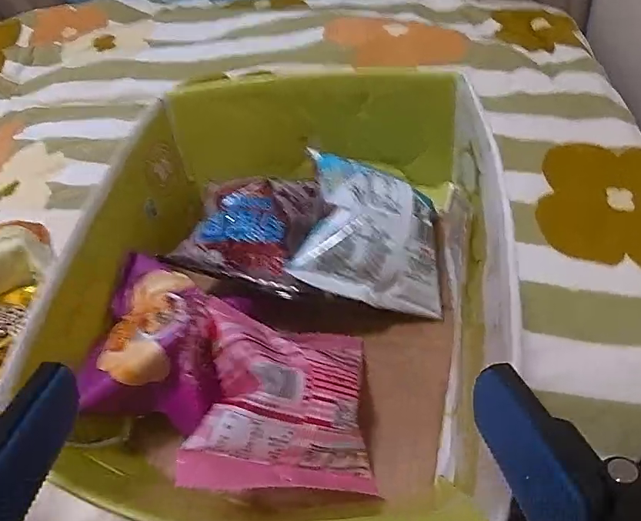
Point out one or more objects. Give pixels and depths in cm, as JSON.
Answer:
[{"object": "green cardboard box", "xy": [133, 187], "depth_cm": 32.8}, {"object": "pink striped bag", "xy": [287, 410], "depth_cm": 23.5}, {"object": "dark red bag", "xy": [256, 225], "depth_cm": 32.0}, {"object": "purple bag", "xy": [141, 341], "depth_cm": 26.2}]

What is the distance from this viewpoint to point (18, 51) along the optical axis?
1.056 meters

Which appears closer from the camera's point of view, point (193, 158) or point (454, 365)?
point (454, 365)

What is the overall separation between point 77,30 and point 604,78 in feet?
4.482

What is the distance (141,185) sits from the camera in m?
0.338

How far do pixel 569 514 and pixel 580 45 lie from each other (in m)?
1.116

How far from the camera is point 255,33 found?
98.2 centimetres

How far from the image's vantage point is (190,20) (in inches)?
42.81

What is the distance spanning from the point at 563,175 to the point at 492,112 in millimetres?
185

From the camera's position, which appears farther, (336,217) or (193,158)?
(193,158)

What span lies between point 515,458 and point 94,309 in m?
0.271

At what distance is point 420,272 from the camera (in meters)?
0.315

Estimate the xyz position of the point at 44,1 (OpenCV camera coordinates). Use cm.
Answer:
(-95.2, -90.6, 126.4)

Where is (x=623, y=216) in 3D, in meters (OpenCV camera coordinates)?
(0.454, -0.058, 0.596)

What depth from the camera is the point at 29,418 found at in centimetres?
8.2

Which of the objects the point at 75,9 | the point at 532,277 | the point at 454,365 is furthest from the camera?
the point at 75,9

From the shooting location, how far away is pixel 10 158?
2.870 feet

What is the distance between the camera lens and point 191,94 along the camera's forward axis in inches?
14.19
